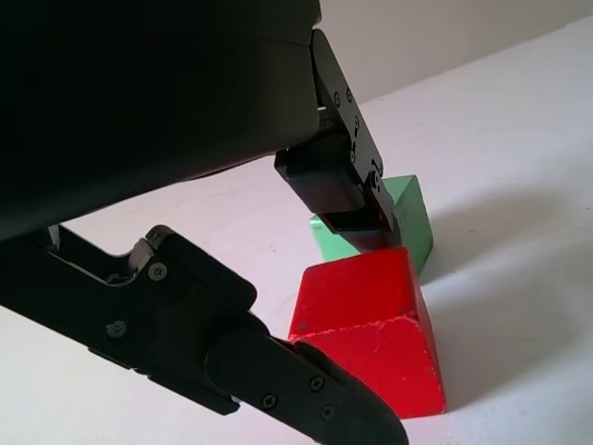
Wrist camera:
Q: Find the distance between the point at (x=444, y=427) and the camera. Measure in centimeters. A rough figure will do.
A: 16 centimeters
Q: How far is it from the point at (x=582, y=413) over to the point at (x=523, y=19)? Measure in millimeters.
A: 511 millimeters
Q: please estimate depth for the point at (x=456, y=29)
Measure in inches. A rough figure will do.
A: 21 inches
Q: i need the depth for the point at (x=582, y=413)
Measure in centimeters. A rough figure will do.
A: 14 centimeters
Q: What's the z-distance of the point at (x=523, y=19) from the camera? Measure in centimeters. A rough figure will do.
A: 52 centimeters
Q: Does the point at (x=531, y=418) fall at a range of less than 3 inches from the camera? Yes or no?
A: No
